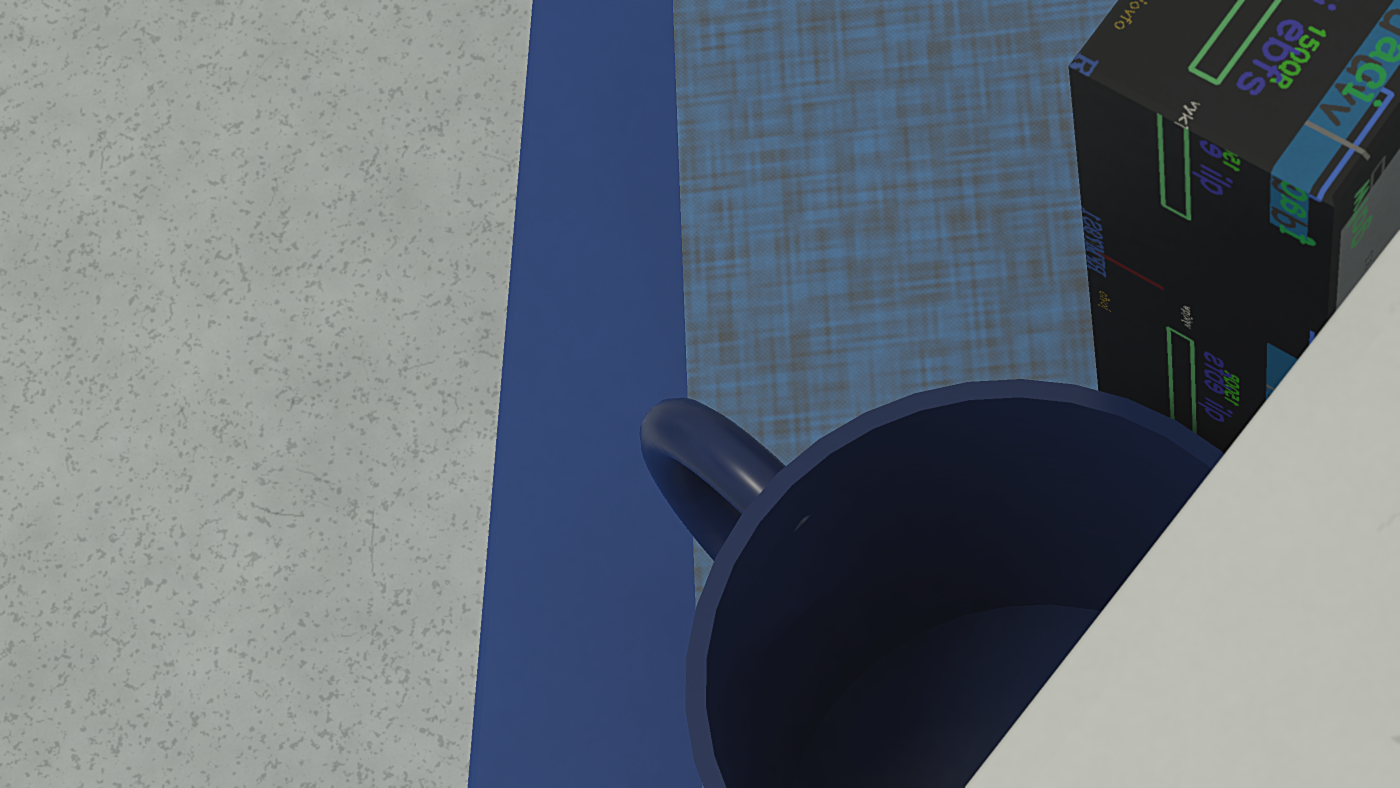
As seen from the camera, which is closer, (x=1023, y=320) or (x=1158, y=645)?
(x=1158, y=645)

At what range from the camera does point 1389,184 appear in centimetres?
38.9

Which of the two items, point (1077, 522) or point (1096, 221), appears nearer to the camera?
point (1096, 221)

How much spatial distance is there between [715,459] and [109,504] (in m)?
0.968

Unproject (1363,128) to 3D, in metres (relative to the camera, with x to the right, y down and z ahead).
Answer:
(0.080, -0.032, 0.374)

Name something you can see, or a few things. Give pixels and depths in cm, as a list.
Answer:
- mug (906, 572): 50.8 cm

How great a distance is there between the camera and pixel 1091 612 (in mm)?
529

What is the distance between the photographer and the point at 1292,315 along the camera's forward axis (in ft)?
1.325

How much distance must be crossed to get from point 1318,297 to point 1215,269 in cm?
1.7

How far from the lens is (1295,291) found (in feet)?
1.304

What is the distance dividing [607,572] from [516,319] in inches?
2.17

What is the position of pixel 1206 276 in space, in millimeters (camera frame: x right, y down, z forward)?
(67, -16, 411)

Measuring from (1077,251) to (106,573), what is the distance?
0.894m

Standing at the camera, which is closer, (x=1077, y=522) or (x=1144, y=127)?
(x=1144, y=127)

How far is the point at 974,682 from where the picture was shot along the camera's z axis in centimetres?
52.7

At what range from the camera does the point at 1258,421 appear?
0.253 m

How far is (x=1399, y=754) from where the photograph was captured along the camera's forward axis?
239mm

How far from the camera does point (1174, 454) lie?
1.487 ft
